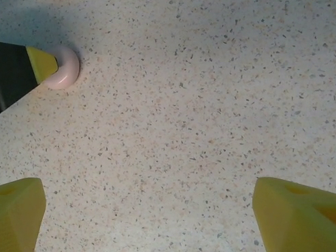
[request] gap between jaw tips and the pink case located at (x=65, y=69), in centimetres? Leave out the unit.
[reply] 22.0
